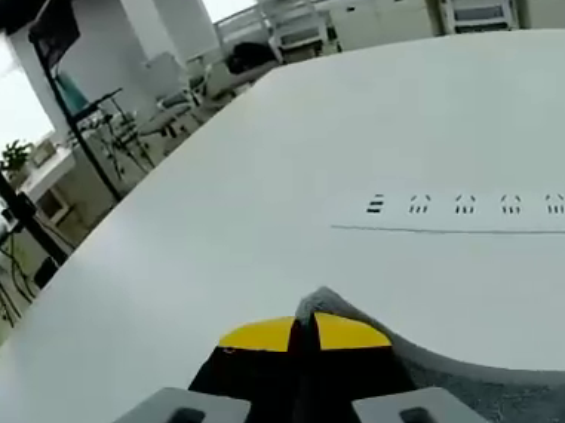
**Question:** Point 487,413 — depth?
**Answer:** About 4.4 inches.

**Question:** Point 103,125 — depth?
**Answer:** About 73.7 inches.

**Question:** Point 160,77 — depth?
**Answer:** About 117.1 inches.

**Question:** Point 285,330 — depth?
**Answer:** About 4.0 inches.

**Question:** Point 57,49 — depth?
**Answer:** About 46.7 inches.

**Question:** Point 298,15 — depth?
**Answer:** About 89.6 inches.

